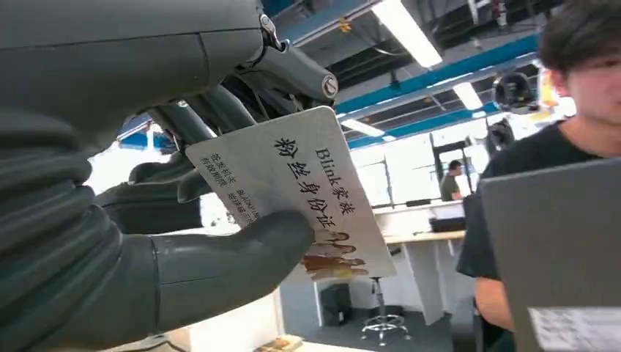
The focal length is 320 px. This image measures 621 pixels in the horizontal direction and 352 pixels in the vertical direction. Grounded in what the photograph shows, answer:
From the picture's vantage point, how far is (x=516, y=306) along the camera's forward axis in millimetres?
205

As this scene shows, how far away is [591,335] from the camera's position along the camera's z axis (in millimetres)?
186

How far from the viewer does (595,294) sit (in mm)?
184

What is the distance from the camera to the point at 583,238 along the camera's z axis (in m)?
0.185

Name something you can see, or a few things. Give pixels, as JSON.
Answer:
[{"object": "card", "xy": [307, 183]}]

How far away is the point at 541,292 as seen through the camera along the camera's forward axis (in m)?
0.197

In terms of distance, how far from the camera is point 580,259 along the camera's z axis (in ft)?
0.610
